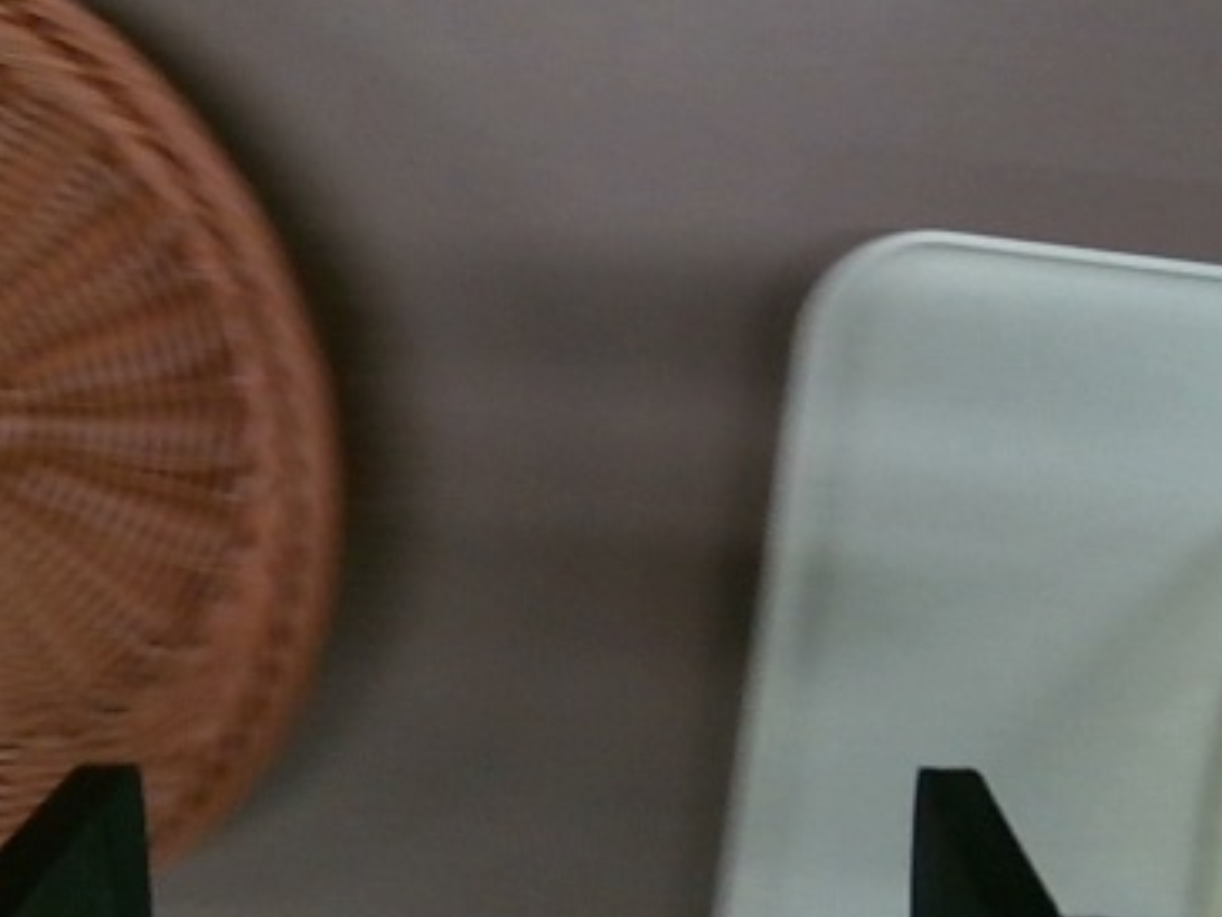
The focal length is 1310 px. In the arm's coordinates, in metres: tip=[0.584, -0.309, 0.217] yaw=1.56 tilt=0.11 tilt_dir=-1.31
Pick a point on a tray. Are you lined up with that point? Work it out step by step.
Tray: at (1042, 441)
Spot straight below the gripper: (668, 403)
Offset right in the image ~ 0.105 m
Offset up in the image ~ -0.009 m
Image right, in the arm's axes = (cos(yaw), sin(yaw)) = (cos(1.56), sin(1.56)) = (0.011, 1.000)
Image up, in the arm's axes = (-sin(yaw), cos(yaw)) = (-1.000, 0.011)
Move = offset right * image right + offset up * image up = 0.105 * (0.011, 1.000) + (-0.009) * (-1.000, 0.011) = (0.010, 0.105) m
Goal = tip + move = (0.584, -0.309) + (0.010, 0.105) = (0.594, -0.204) m
Distance to move = sqrt(0.010**2 + 0.105**2) = 0.105 m
Lined up (within 0.02 m)? 0.105 >= 0.02, so no
